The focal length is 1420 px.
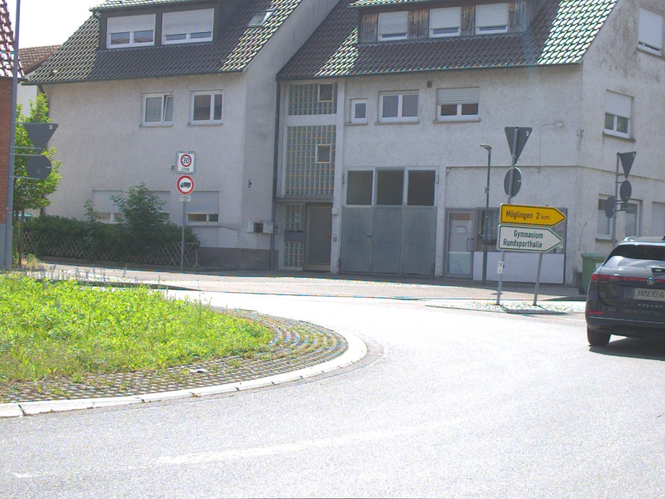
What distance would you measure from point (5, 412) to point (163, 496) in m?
2.67

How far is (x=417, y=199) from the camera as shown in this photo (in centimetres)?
4326

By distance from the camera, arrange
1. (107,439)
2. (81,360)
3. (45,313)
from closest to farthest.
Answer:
(107,439)
(81,360)
(45,313)

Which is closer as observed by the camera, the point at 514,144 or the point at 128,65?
the point at 514,144

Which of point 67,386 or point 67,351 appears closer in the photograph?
point 67,386

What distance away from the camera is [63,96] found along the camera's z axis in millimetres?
49550

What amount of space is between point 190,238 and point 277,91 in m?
5.53

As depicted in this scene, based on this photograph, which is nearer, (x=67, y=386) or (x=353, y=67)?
(x=67, y=386)

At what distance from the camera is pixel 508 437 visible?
10.0 m

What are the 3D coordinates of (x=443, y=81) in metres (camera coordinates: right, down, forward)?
(3.33, -5.01, 42.77)

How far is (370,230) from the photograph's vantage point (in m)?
44.2

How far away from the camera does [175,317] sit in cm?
1482

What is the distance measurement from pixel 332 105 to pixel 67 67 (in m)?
10.4

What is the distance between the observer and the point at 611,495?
26.9 feet

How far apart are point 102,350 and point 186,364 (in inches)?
29.8

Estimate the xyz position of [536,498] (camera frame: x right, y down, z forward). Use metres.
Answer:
(1.15, 1.39, 8.01)

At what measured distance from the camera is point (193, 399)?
10.9 metres

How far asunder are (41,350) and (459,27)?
33201 millimetres

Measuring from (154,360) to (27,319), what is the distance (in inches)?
85.6

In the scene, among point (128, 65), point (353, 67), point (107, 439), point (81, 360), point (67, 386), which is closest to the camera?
point (107, 439)

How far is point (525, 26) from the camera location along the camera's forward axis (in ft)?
138

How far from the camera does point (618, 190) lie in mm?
41460

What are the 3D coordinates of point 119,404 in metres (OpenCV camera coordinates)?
(-1.57, 1.13, 10.45)
